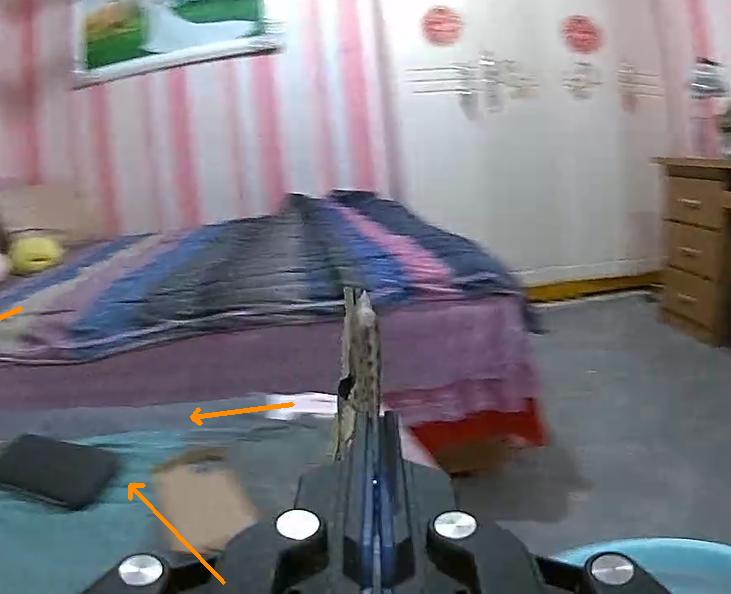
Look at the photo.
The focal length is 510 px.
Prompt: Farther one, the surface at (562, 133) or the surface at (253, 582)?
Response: the surface at (562, 133)

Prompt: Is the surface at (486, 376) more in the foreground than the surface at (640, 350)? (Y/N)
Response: Y

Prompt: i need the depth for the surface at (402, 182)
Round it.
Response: 2.3 meters

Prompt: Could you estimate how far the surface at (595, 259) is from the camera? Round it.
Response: 2.4 meters

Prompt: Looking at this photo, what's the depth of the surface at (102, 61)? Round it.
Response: 2.5 meters

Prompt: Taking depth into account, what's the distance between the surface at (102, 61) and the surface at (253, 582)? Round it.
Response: 3.2 meters

